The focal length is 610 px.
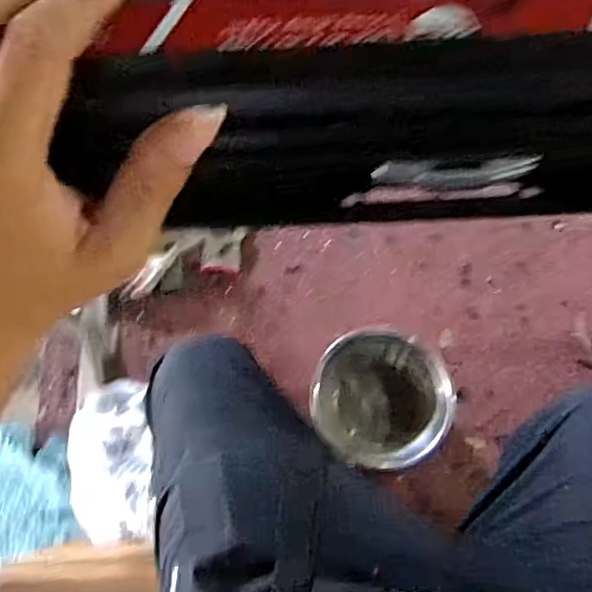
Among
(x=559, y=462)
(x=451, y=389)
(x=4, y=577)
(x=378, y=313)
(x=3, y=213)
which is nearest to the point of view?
(x=3, y=213)

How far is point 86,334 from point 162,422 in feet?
1.828

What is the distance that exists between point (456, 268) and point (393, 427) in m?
0.346

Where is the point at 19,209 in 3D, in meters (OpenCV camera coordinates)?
(-0.093, -0.029, 0.204)

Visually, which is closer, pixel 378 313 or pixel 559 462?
pixel 559 462

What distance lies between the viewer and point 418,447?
1067 millimetres

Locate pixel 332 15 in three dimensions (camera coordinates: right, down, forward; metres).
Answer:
(0.013, -0.102, 0.219)

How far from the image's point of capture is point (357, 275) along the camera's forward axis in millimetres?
1202

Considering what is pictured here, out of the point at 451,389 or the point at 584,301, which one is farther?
the point at 584,301

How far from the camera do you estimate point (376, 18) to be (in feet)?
0.717

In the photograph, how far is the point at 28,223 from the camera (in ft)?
0.683

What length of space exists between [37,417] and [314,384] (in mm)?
532

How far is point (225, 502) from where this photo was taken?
1.848 ft

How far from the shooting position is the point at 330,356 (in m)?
1.119

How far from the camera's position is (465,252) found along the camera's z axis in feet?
4.001

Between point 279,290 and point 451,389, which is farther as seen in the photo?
point 279,290

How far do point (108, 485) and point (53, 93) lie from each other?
0.912 m

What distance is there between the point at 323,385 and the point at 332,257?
26.2cm

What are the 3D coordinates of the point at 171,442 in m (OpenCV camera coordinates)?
(-0.131, 0.154, 0.639)

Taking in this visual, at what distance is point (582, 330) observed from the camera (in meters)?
1.214

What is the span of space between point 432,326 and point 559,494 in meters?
0.586

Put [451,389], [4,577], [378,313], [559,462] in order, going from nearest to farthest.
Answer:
[559,462] → [4,577] → [451,389] → [378,313]

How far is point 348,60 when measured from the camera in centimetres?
24.9
